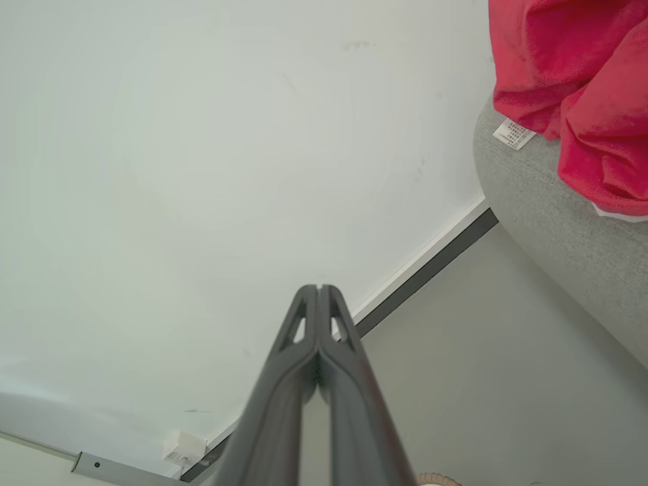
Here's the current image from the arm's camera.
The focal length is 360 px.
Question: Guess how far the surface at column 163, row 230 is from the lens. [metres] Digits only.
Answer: 0.668

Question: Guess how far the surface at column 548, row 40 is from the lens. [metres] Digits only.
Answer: 0.224

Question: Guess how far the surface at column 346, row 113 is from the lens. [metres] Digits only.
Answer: 0.601

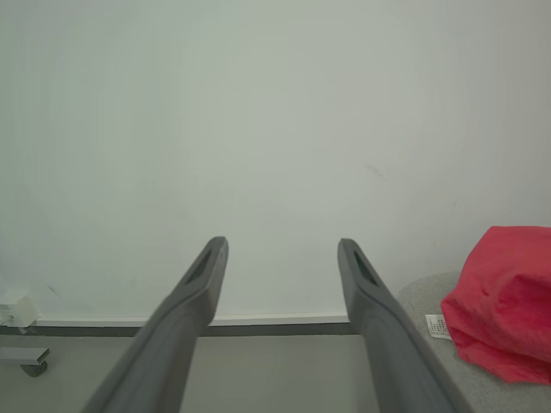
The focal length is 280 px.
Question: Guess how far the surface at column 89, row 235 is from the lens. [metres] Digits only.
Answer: 0.714

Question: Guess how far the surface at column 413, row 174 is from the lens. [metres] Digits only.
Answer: 0.549

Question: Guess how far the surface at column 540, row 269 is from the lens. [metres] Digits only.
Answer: 0.200

